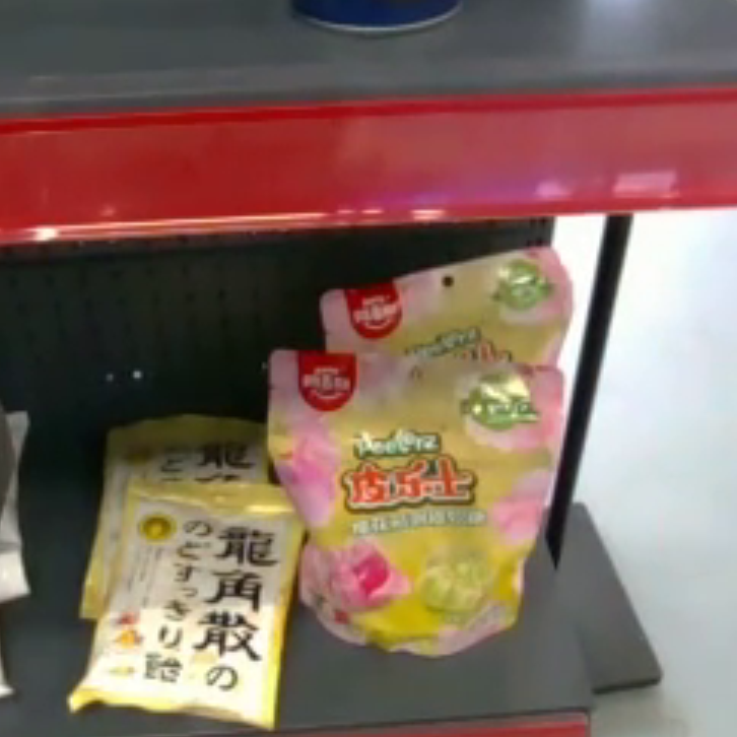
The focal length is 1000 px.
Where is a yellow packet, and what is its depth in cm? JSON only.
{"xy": [211, 534], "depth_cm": 70.9}
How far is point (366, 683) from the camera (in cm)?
64.8
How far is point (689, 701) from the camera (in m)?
1.202
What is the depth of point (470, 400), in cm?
57.0
